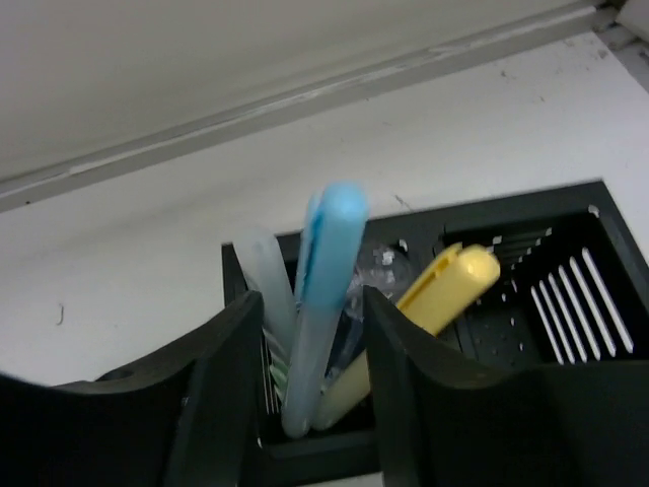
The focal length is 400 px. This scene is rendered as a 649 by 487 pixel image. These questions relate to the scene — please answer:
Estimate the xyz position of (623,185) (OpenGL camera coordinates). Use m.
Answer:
(0.248, 0.051, -0.331)

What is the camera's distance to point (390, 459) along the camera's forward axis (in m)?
0.09

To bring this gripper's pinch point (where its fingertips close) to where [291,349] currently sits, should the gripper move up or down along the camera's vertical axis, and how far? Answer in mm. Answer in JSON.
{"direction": "down", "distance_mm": 25}

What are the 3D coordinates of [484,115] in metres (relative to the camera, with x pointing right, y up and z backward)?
(0.146, 0.122, -0.369)

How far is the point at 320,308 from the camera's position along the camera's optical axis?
148 mm

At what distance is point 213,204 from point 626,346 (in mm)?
302

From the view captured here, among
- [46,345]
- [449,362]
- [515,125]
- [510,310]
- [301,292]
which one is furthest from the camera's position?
[515,125]

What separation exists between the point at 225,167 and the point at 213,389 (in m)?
0.31

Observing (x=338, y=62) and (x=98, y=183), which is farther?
(x=338, y=62)

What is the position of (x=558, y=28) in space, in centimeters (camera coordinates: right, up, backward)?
(24.4, 22.9, -41.7)

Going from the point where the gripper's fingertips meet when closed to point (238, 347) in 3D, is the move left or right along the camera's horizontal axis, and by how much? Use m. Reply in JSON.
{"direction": "left", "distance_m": 0.019}

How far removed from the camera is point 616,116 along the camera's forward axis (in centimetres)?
35.9

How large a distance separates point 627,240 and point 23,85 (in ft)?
1.36

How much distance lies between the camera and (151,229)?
0.35m

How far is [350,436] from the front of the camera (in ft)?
0.51

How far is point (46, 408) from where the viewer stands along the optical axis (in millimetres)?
41

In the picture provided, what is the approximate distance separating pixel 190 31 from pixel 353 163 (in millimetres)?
169

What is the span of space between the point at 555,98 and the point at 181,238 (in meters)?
0.36

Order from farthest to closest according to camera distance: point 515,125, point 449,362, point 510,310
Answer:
point 515,125, point 510,310, point 449,362

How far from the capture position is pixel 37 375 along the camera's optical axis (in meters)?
0.30

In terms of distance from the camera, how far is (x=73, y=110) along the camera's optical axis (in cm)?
34.6

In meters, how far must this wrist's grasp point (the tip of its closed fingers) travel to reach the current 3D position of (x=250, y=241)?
0.04

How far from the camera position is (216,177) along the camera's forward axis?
14.29 inches

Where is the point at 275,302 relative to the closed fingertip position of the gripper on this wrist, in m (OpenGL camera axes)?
(-0.017, -0.005, -0.023)

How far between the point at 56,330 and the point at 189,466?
308 millimetres

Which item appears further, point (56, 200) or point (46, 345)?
point (56, 200)

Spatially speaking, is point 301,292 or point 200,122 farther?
point 200,122
